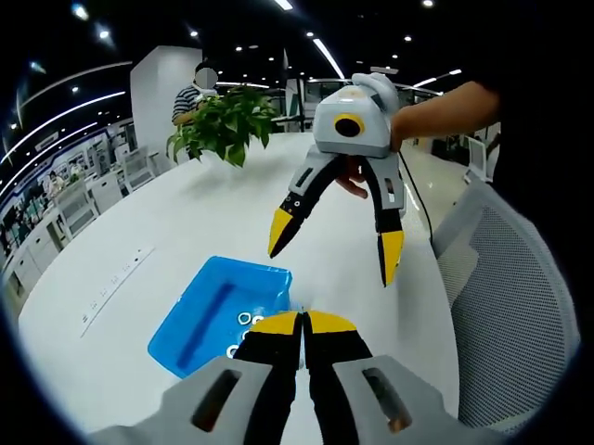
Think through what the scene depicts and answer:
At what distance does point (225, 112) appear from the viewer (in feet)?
1.651

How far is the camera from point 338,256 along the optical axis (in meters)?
0.324

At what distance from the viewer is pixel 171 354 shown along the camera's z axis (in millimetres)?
153

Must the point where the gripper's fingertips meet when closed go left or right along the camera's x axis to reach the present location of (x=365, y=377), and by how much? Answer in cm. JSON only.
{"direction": "right", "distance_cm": 1.7}

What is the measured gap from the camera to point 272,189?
1.878ft

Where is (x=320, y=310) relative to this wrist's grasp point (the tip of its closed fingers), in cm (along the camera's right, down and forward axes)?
(2.2, 5.5, 12.4)

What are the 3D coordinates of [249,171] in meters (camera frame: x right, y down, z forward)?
(-0.208, -0.211, 0.749)

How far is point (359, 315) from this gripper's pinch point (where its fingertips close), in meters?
0.146

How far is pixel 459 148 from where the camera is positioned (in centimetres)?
363.4

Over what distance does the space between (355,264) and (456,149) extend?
562.3cm

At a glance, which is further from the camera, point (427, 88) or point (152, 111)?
point (427, 88)

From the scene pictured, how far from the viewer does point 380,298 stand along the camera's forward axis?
9.66 inches

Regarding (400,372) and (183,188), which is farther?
(183,188)

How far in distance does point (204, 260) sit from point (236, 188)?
0.332m

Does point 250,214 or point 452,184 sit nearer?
point 250,214

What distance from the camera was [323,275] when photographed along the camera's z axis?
29.0 cm

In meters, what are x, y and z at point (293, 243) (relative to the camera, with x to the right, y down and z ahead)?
(-0.014, 0.036, 0.360)

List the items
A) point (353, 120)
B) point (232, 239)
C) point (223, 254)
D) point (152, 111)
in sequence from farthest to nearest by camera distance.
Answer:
point (152, 111), point (232, 239), point (223, 254), point (353, 120)

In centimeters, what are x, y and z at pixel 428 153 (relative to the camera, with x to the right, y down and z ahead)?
(342.7, -189.4, 423.8)

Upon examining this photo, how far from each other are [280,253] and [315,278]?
0.081 metres

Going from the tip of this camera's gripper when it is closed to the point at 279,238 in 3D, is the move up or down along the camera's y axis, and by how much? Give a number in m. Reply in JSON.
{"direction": "up", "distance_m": 0.043}

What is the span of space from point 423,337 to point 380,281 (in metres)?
0.113

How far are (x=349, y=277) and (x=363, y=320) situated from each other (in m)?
0.077

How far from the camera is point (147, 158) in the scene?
1.957 metres

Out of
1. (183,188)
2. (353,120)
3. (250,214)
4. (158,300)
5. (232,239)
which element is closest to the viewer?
(353,120)

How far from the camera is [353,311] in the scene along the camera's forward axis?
234 mm

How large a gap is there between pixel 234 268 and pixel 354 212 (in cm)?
29.8
